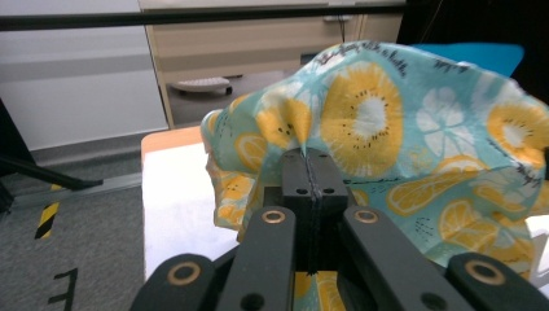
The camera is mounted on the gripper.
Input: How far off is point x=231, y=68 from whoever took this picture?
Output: About 153.7 centimeters.
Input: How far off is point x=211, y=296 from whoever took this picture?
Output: About 5.5 centimeters.
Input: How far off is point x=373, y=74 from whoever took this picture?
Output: About 12.9 centimeters.
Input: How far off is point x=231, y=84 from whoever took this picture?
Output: About 221.1 centimeters.
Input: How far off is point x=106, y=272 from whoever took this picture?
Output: About 95.7 centimeters.
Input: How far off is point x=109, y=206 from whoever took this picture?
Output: About 118.8 centimeters.
